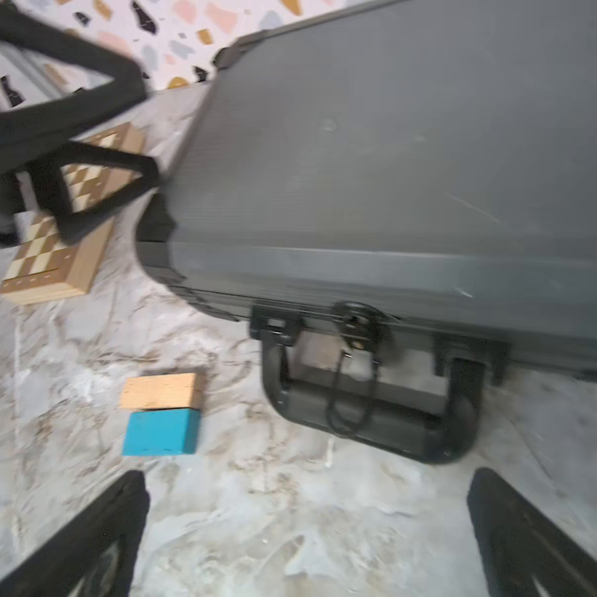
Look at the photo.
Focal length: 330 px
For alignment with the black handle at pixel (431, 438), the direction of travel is right.
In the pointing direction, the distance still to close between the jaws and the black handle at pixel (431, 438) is 7 centimeters.
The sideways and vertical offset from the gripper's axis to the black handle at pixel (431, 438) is 7 centimeters right and 6 centimeters down.
